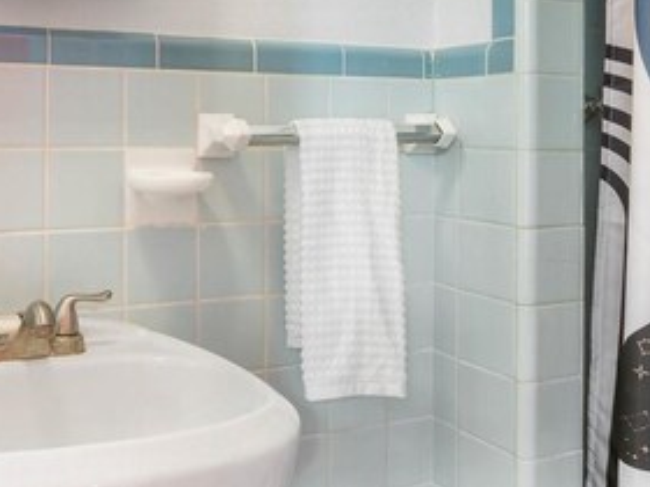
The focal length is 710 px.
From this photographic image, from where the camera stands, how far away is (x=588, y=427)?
48.0 inches

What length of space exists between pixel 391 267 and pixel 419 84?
32cm

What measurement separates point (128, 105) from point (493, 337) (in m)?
0.63

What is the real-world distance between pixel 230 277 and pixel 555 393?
0.49 meters

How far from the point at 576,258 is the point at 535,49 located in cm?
31

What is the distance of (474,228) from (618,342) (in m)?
0.24

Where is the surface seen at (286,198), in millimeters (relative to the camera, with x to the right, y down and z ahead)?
(-59, -68, 1039)

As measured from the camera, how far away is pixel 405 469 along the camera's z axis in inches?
49.5

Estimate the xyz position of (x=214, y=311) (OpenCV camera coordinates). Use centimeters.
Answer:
(-17, 10, 105)

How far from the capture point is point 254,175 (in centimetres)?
106

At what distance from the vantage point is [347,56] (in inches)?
43.7

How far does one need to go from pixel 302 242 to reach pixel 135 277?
24cm

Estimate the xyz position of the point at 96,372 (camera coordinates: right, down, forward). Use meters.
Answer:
(-0.28, 0.16, 0.87)

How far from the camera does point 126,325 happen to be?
3.10 feet

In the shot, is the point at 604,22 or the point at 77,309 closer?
the point at 77,309

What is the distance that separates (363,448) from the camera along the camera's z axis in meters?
1.21

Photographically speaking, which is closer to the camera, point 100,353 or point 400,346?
point 100,353

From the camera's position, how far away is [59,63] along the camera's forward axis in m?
0.88

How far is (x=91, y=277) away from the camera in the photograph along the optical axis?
945 mm

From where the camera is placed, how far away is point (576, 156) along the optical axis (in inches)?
43.9

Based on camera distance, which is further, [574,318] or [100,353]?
[574,318]
